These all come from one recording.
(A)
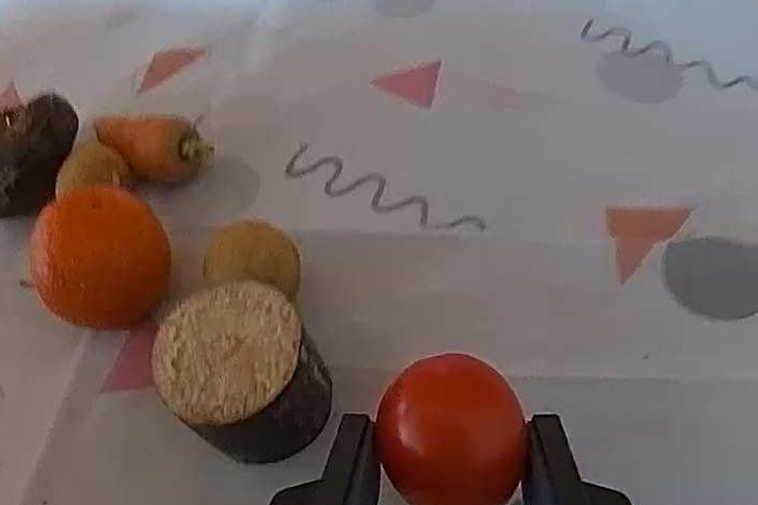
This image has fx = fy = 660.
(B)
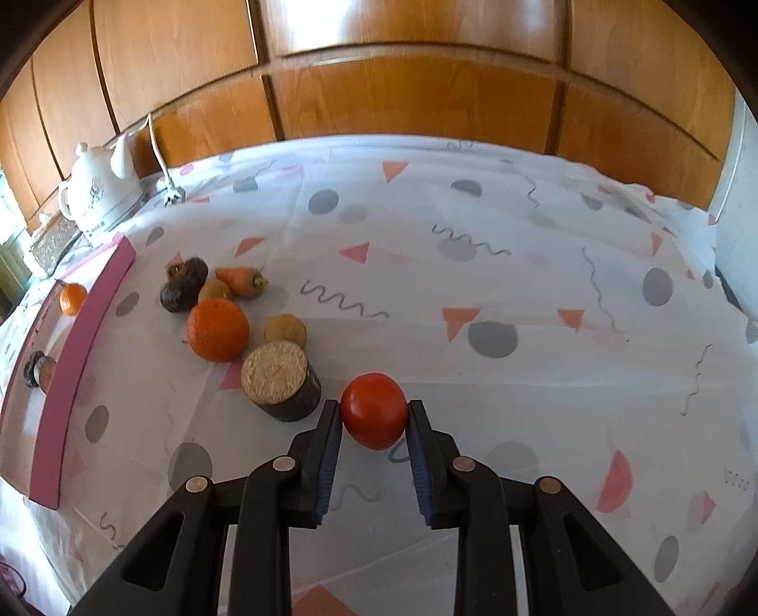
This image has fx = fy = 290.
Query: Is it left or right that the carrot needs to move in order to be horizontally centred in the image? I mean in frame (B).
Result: right
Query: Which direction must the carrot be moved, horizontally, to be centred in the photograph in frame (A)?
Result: right
